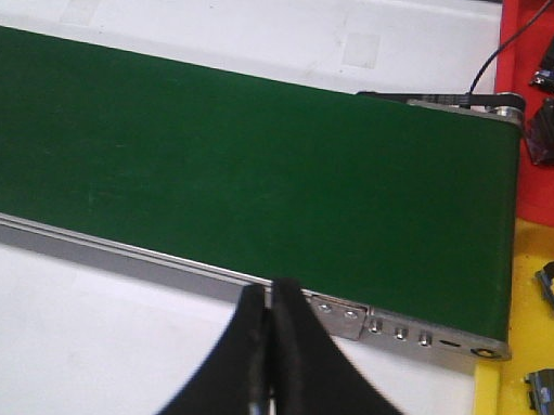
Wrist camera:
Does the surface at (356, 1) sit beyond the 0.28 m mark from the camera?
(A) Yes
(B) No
A
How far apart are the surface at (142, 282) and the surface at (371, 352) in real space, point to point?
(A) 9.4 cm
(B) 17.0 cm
B
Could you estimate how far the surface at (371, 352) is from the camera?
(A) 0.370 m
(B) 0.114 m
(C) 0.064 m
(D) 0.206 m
A
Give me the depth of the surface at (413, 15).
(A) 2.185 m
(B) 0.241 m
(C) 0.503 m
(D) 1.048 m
C
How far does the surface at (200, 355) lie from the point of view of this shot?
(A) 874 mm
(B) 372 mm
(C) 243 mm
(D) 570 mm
B
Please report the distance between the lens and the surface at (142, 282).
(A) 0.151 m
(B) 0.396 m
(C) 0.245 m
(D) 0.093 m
B
